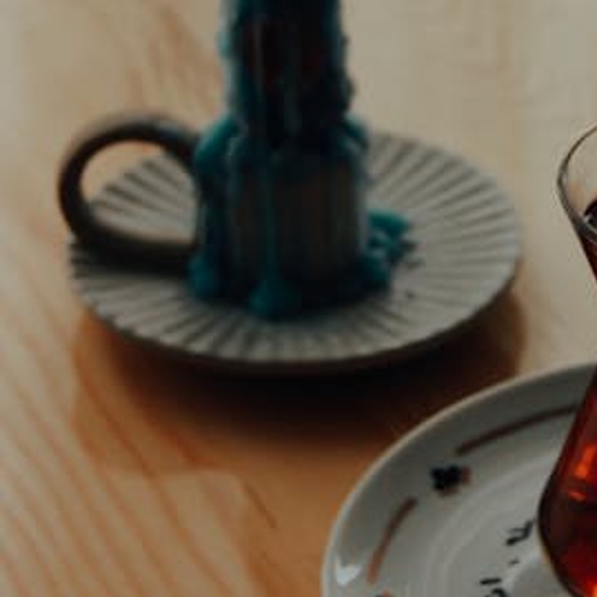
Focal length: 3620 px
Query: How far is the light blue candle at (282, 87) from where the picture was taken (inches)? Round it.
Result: Approximately 31 in
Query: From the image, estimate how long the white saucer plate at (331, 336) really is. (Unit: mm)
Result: Approximately 99 mm
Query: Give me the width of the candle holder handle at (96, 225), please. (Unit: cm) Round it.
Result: Approximately 3 cm
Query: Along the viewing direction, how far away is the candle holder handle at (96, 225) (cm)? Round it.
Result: Approximately 81 cm
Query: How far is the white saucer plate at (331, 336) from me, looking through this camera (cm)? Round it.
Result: Approximately 79 cm
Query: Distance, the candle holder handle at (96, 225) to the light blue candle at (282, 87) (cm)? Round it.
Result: Approximately 5 cm
